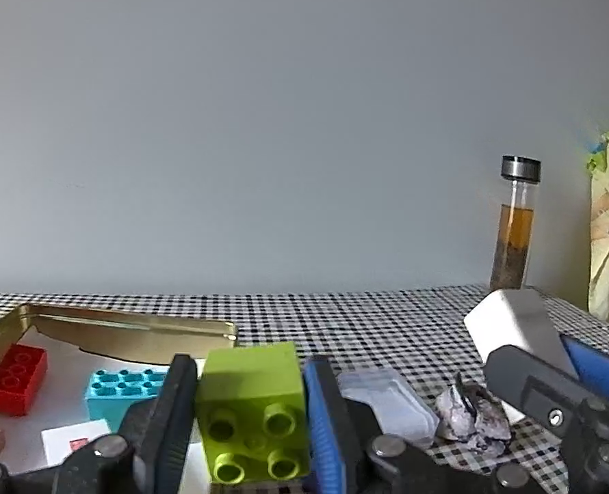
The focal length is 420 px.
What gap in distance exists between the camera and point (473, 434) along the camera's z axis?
0.25 m

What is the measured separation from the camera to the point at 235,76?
479 mm

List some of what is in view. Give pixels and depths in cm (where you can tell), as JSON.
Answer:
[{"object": "green toy brick", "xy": [252, 413], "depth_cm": 10.8}, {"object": "crumpled wrapper", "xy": [474, 413], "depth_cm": 25.0}, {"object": "red brick", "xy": [17, 379], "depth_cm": 22.6}, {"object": "cyan brick", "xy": [125, 393]}, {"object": "clear plastic packet", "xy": [389, 400]}]

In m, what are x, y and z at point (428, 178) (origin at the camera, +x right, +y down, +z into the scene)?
(0.179, -0.097, 0.577)

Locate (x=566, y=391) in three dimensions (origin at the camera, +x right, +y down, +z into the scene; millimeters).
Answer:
(81, 42, 104)

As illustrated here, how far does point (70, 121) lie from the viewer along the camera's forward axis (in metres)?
0.44

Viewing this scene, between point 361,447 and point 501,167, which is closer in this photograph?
point 361,447

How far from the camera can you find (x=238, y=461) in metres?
0.11

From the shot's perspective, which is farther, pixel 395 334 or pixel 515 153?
pixel 515 153

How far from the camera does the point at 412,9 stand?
0.52 m

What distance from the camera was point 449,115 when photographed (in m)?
0.56

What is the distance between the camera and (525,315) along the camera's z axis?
14.2 cm

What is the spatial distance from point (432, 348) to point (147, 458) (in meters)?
0.39

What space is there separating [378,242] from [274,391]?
1.583 ft

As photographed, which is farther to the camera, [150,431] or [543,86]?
[543,86]

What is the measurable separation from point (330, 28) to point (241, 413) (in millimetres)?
511

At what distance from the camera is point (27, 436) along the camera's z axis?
0.20 meters

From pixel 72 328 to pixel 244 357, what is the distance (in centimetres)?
25.9
